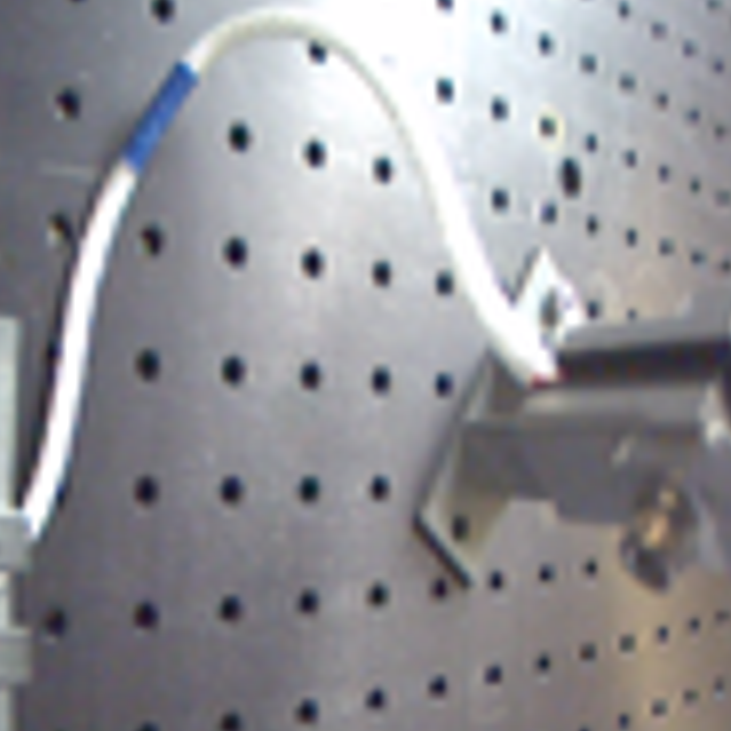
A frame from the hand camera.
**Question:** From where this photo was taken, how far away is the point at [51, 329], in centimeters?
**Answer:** about 20.0 centimeters

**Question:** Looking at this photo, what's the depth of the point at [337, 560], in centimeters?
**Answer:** about 24.7 centimeters

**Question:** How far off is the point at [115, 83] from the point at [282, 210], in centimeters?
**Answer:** about 5.6 centimeters

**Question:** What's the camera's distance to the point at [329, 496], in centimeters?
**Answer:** about 24.6 centimeters

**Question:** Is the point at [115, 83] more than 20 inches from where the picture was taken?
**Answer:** no

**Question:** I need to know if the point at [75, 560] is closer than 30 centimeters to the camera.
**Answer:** yes

